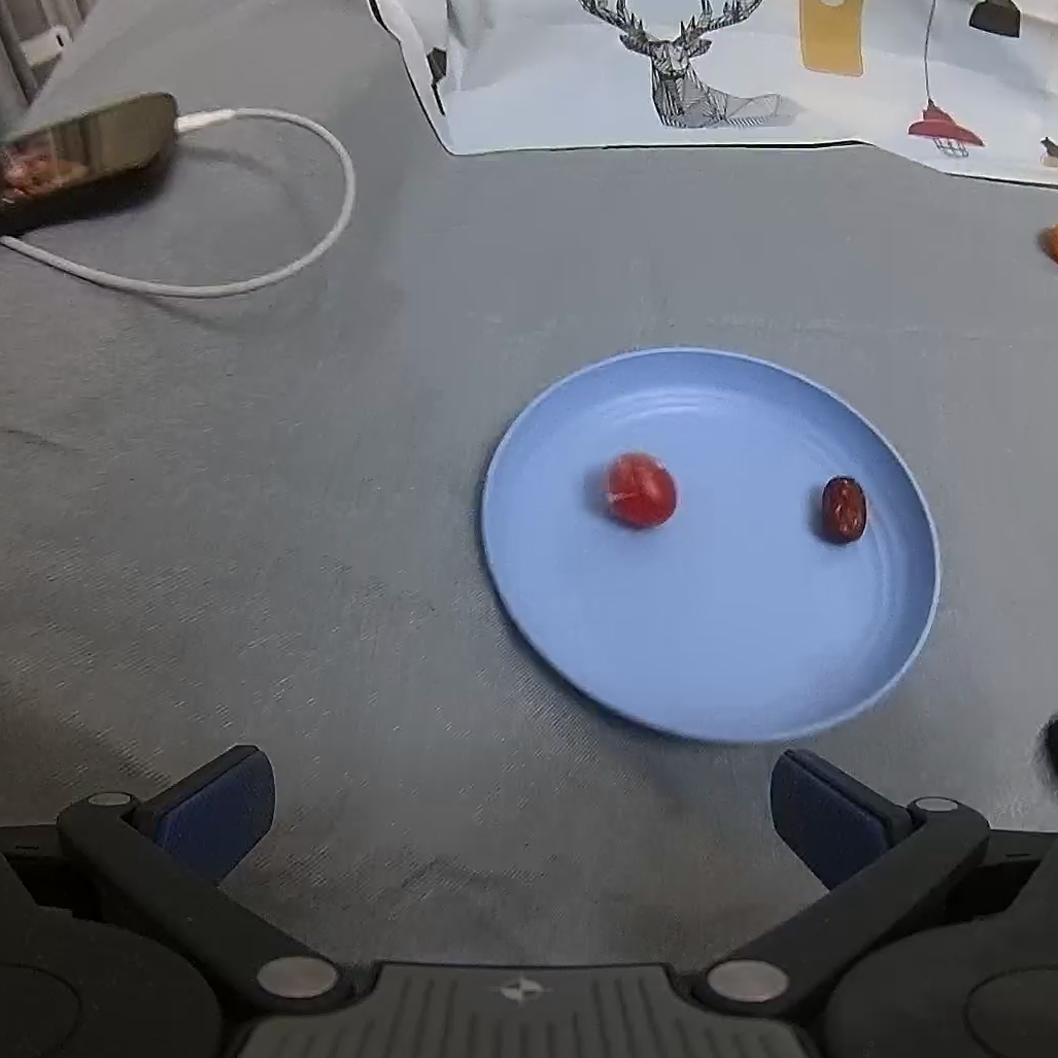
[request] If the arm carries something sideways from the black phone to the shiny red fruit located at [639, 483], which direction does it move across the picture, right or left?
[reply] right
[request] Is it false that the black phone sits right of the photo's centre?
[reply] yes
